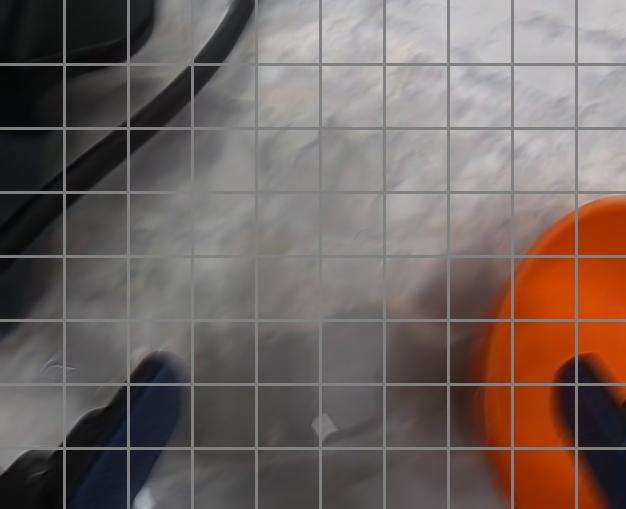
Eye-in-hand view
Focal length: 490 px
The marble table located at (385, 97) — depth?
167 mm

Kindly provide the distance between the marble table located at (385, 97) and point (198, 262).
86 mm

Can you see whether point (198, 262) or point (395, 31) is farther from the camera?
point (395, 31)

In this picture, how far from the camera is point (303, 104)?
162 mm

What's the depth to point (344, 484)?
137 mm

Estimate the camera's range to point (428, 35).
176 mm

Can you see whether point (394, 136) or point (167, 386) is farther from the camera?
point (394, 136)

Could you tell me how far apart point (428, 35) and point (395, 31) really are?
14 mm

